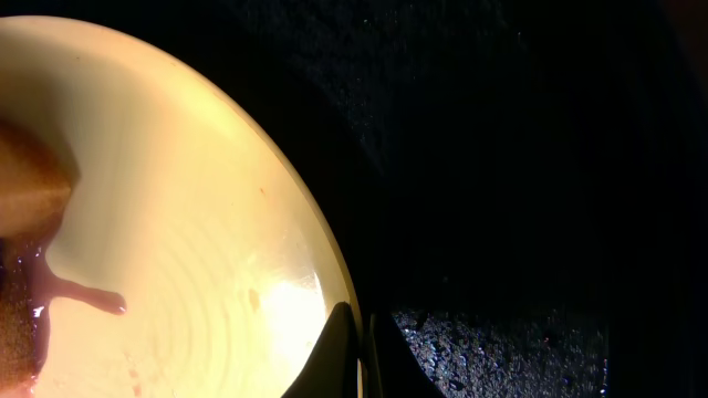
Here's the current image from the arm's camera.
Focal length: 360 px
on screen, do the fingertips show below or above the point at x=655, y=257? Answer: below
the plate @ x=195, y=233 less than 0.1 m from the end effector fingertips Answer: yes
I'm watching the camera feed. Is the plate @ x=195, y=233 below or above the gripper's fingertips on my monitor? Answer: above
